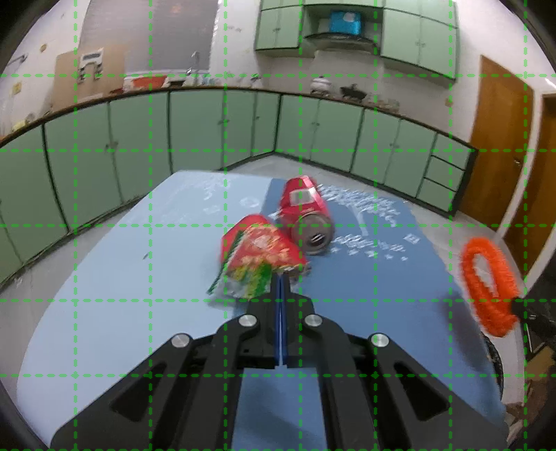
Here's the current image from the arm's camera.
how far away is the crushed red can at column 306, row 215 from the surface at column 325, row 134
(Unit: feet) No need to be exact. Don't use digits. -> seven feet
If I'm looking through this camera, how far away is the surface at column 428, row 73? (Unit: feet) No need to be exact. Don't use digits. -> four feet
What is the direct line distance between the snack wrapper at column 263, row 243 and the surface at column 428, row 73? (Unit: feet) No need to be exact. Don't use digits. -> eight feet
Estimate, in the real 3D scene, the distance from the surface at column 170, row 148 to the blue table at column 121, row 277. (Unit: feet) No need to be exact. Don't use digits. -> five feet
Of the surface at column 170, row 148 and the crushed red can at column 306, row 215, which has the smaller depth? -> the crushed red can at column 306, row 215
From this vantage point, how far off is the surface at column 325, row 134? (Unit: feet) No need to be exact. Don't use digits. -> seven feet
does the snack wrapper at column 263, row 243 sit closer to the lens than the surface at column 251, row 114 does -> yes
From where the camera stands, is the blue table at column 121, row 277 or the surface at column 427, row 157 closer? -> the blue table at column 121, row 277
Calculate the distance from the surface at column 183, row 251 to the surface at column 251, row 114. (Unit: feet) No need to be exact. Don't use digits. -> six feet
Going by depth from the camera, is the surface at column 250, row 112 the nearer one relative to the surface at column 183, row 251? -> no
